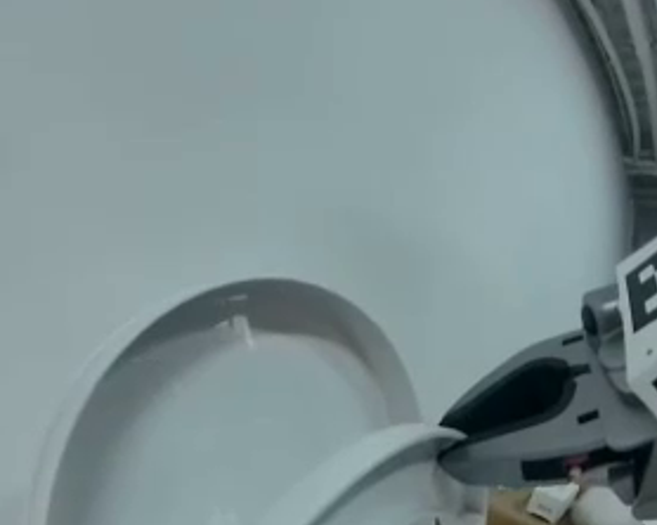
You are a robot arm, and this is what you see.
the spot at pixel (421, 126) distance from lens (mm) = 658
Euclidean distance the spot at pixel (369, 363) to the spot at pixel (566, 159) (mm) = 1406
the spot at pixel (582, 128) depth value (mm) = 1540
